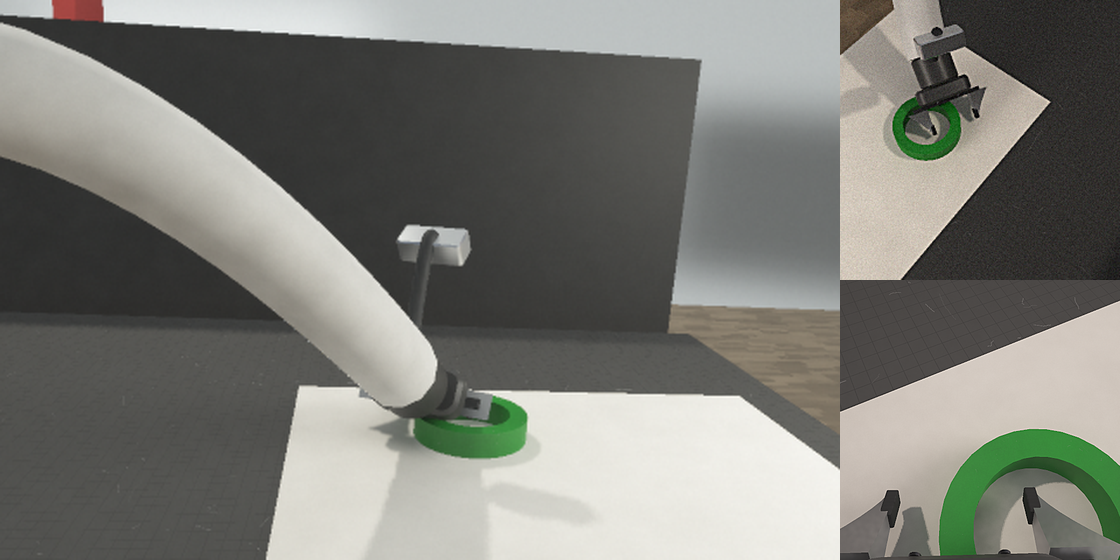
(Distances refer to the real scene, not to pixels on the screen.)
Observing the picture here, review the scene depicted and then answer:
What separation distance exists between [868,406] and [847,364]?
42mm

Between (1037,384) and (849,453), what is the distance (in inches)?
5.46

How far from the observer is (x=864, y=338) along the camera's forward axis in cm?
21.8

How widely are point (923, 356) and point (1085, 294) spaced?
16.0cm

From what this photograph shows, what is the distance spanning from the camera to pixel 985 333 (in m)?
0.226

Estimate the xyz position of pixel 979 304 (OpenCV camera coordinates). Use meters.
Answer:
(0.000, -0.102, 0.240)

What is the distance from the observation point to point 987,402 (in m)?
0.197

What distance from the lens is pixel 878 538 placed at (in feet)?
0.404

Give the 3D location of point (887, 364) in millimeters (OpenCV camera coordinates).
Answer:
(-71, -42, 208)

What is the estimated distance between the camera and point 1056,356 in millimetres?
218

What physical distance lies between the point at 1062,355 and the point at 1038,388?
0.038 metres

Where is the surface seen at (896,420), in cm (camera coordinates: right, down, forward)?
(-5.7, 0.1, 18.7)

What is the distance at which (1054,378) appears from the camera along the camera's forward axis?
209 millimetres

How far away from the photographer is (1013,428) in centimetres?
18.9

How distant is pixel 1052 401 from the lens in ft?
0.656

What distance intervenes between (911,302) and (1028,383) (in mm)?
126

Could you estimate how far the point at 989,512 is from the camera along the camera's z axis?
16.5 cm
